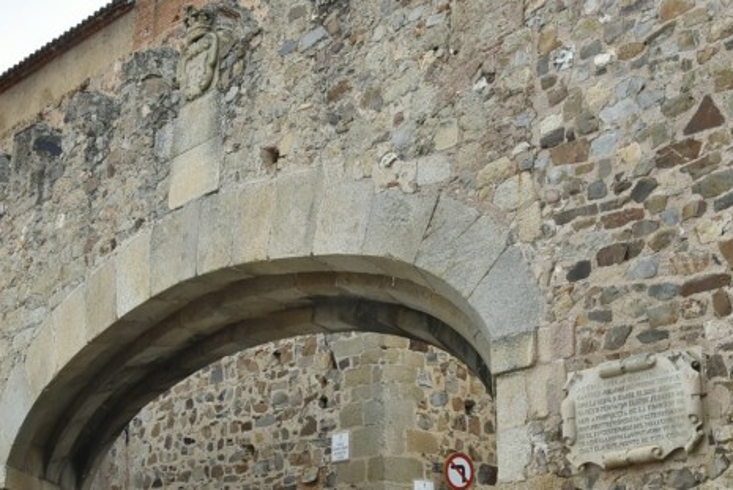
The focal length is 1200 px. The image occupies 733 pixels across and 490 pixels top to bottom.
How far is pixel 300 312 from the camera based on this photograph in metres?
7.77

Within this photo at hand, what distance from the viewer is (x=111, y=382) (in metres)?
8.76

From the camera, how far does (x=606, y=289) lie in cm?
497

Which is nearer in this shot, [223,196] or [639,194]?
[639,194]

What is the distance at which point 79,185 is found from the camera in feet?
28.2

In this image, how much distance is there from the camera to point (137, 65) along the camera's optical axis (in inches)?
327

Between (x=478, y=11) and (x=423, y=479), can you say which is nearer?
(x=478, y=11)

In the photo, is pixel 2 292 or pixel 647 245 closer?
pixel 647 245

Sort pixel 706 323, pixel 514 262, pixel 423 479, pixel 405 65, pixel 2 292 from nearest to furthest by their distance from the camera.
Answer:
1. pixel 706 323
2. pixel 514 262
3. pixel 405 65
4. pixel 2 292
5. pixel 423 479

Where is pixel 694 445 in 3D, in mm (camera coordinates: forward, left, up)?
(4450, -1247, -764)

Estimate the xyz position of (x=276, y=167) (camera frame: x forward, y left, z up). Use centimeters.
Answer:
(697, 50, 43)

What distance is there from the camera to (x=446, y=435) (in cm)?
1148

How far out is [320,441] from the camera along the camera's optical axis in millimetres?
11587

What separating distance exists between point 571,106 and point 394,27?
1485mm

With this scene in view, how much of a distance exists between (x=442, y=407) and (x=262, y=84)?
5137 millimetres

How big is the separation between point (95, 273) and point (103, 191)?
0.57 meters

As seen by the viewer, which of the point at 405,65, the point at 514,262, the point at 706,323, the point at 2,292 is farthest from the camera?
the point at 2,292

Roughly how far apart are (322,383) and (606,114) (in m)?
6.97

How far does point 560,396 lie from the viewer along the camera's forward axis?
5014mm

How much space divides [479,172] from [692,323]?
58.7 inches

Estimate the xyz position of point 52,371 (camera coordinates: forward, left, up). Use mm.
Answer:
(8440, 2094, -859)

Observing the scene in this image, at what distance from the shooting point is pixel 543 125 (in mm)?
5487

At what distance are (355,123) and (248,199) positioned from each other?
868mm
